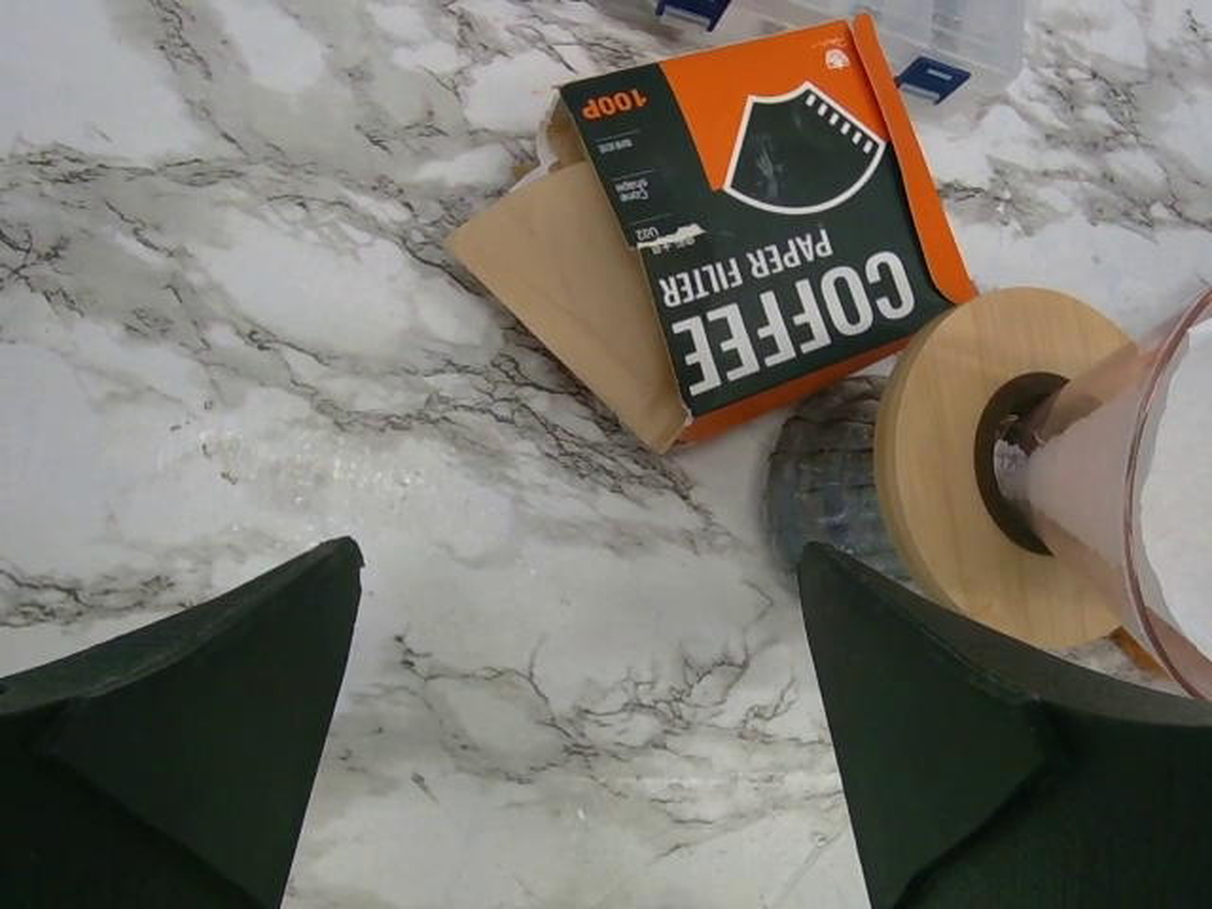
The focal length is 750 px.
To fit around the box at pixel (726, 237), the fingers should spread 18.2 cm.
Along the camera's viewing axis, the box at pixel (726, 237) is 27.8 cm out.
